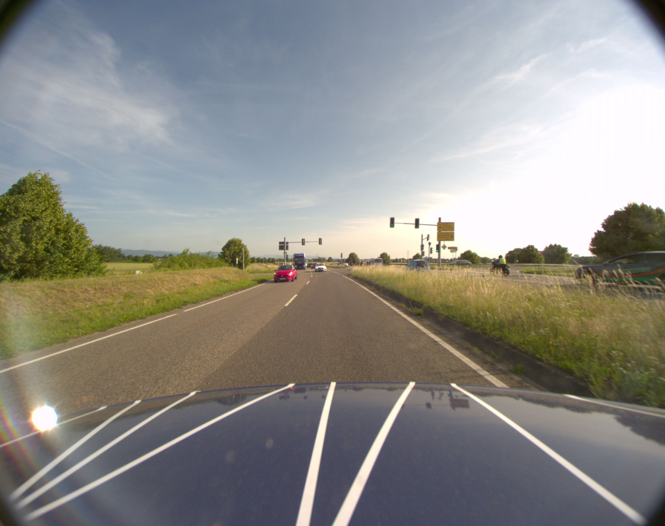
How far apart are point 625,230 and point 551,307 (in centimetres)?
3335

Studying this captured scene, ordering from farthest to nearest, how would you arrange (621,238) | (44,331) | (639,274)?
(621,238) > (639,274) > (44,331)

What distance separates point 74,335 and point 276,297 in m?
6.93

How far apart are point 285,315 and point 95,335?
15.6 ft

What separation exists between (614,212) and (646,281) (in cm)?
2728

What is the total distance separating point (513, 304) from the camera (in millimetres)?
6082

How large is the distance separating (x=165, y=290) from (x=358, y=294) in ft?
30.6

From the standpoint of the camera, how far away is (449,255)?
108 feet

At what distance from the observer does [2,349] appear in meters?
4.74

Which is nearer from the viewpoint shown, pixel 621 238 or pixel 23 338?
pixel 23 338

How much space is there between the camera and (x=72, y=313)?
6890 mm

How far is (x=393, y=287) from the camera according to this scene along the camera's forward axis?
11.1 meters

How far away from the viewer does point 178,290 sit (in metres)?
11.9

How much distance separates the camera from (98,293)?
824 centimetres

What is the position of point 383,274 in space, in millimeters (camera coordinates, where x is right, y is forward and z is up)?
(3332, 15737, -598)

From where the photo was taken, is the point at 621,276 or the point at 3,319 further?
the point at 621,276

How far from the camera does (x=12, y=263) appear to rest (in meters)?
10.1

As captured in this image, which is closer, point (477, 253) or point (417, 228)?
point (417, 228)

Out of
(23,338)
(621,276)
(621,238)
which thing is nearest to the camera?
(23,338)

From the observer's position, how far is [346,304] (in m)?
9.19

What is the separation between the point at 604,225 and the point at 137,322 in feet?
141

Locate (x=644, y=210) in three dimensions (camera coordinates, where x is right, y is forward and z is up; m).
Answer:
(32.67, 24.57, 5.80)

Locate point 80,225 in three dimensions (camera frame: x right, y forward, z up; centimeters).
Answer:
(-1405, 1297, 225)
